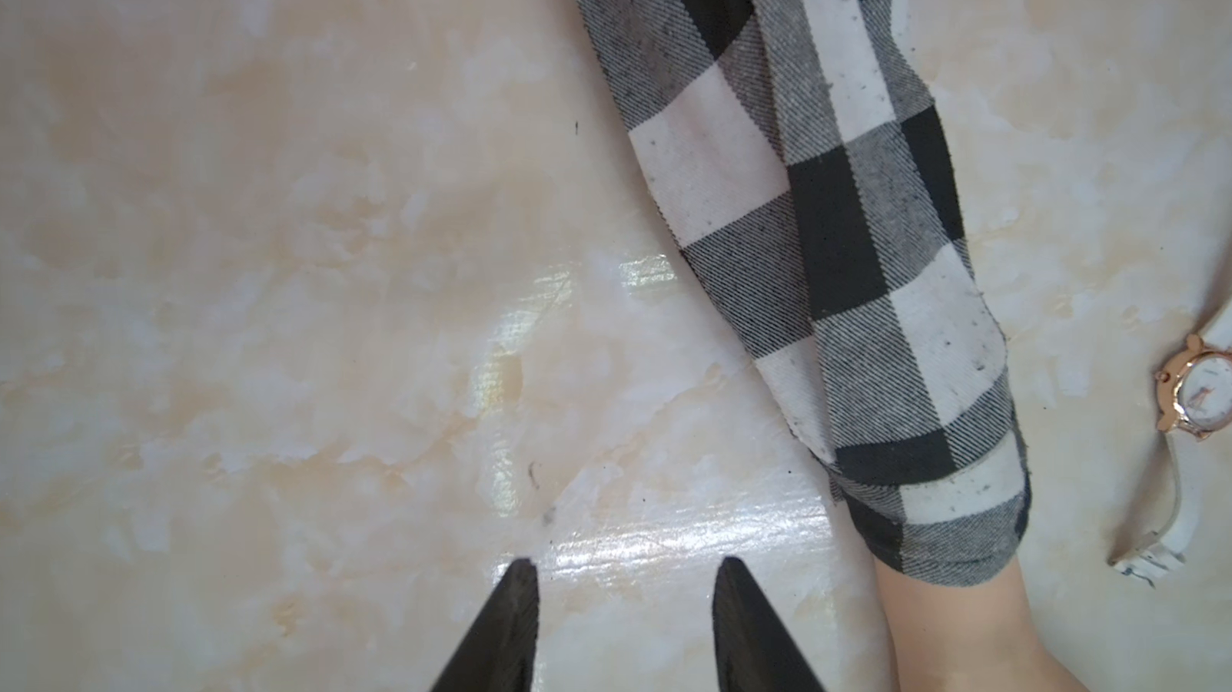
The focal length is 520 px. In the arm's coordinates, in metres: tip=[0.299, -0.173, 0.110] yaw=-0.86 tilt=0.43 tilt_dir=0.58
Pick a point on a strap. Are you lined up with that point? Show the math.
Strap: at (1225, 326)
Going straight down, the gripper lands at: (617, 426)
Gap right in the image ~ 0.235 m
Gap up in the image ~ 0.032 m
Image right, in the arm's axes = (cos(yaw), sin(yaw)) = (cos(-0.86), sin(-0.86)) = (0.652, -0.758)
Image up, in the arm's axes = (-sin(yaw), cos(yaw)) = (0.758, 0.652)
Move = gap right * image right + gap up * image up = 0.235 * (0.652, -0.758) + 0.032 * (0.758, 0.652) = (0.177, -0.157) m
Target = tip + move = (0.299, -0.173) + (0.177, -0.157) = (0.476, -0.330) m
Distance to move = sqrt(0.177**2 + (-0.157)**2) = 0.237 m
Lined up (within 0.02 m)? 0.237 >= 0.02, so no
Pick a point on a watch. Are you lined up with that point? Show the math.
Watch: at (1200, 380)
Going straight down, the gripper lands at: (617, 426)
Gap right in the image ~ 0.227 m
Gap up in the image ~ 0.013 m
Image right, in the arm's axes = (cos(yaw), sin(yaw)) = (cos(-0.86), sin(-0.86)) = (0.652, -0.758)
Image up, in the arm's axes = (-sin(yaw), cos(yaw)) = (0.758, 0.652)
Move = gap right * image right + gap up * image up = 0.227 * (0.652, -0.758) + 0.013 * (0.758, 0.652) = (0.158, -0.164) m
Target = tip + move = (0.299, -0.173) + (0.158, -0.164) = (0.457, -0.337) m
Distance to move = sqrt(0.158**2 + (-0.164)**2) = 0.228 m
Lined up (within 0.02 m)? 0.228 >= 0.02, so no
